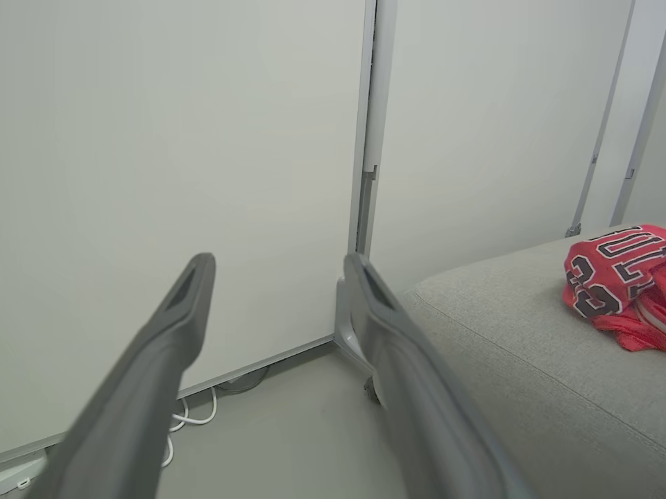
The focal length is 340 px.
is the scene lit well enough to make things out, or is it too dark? It's lit well enough, with soft, even light and no heavy darkness.
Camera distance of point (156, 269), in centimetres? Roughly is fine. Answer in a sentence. Point (156, 269) appears at a camera distance of 57 centimeters.
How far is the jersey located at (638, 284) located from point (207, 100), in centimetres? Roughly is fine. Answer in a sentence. Measured in 3D, the distance from the jersey located at (638, 284) to point (207, 100) is 63 centimeters.
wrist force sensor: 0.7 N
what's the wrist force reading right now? 0.7 N
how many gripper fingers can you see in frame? Two gripper fingers are visible.
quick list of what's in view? gripper fingers, white panels, grey upholstered seat, red jersey, white cable, grey floor
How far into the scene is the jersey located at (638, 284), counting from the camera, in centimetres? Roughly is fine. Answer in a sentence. The jersey located at (638, 284) lies at roughly 42 centimeters from the camera.
